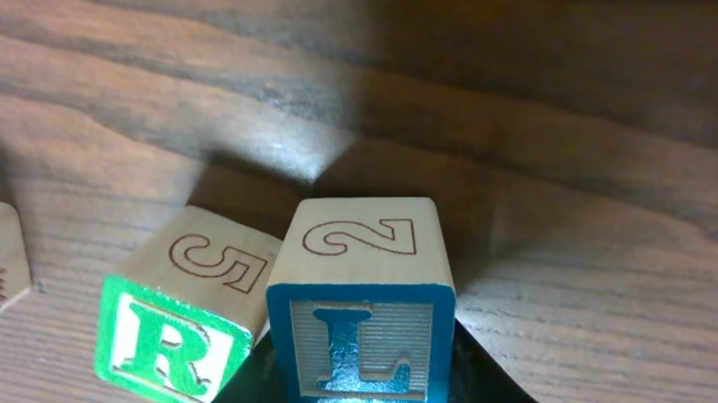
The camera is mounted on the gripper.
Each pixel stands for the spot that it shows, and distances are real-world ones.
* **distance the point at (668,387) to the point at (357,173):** 10 centimeters
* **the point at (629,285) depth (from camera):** 9 centimeters
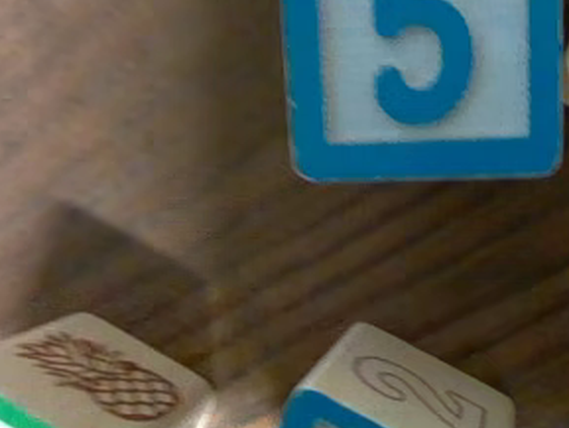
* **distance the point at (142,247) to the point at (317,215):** 3 centimeters
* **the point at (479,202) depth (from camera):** 10 centimeters
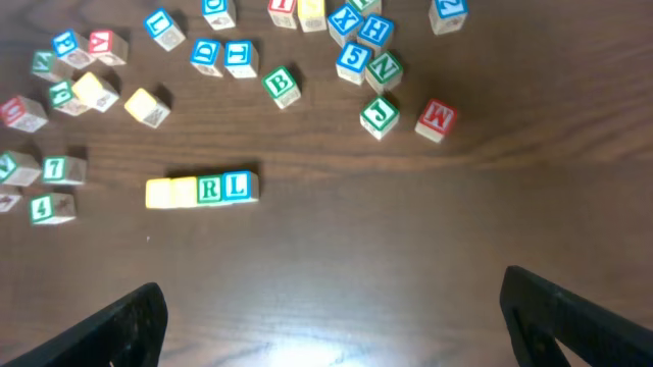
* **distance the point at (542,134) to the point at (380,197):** 18 centimeters
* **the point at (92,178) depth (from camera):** 41 centimeters
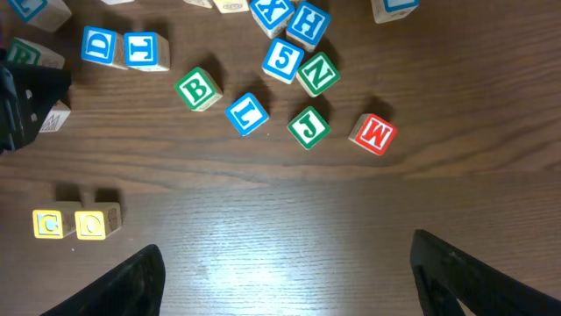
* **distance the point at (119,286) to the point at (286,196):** 24 centimeters
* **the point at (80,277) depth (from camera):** 33 centimeters
